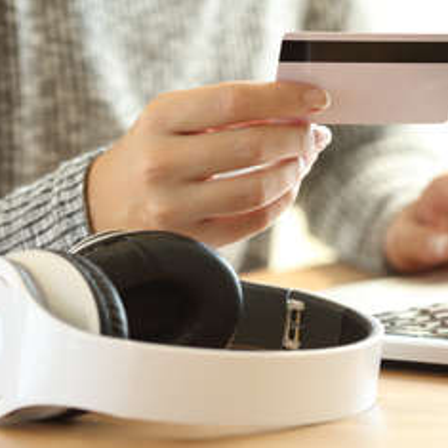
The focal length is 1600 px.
The distance of the credit card at pixel (376,75) from the headphones at pixel (153,338) is about 15.7 centimetres.
